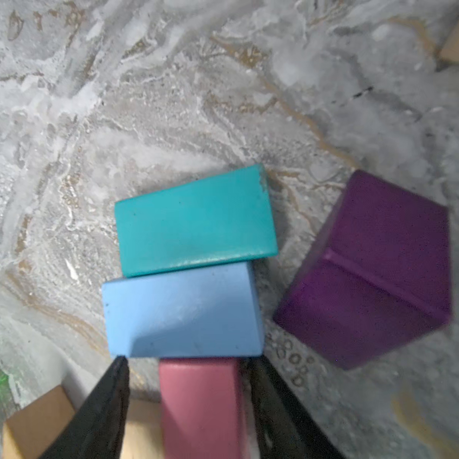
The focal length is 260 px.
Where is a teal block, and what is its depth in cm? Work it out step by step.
Position in the image: (194, 227)
Opposite edges: (117, 236), (271, 209)
Size in the image = √((271 - 117)² + (236 - 209)²) = 156 px
Real size ≈ 5.8 cm
Distance from the camera = focal length · real size / size in the image = 260 · 5.8 / 156 = 9.7 cm
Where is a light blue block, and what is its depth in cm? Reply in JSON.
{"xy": [181, 314], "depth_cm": 9.1}
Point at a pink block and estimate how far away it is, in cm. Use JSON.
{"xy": [200, 409], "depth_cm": 8.5}
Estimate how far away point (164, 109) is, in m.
0.114
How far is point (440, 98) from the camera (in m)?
0.081
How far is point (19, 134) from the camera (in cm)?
14.2
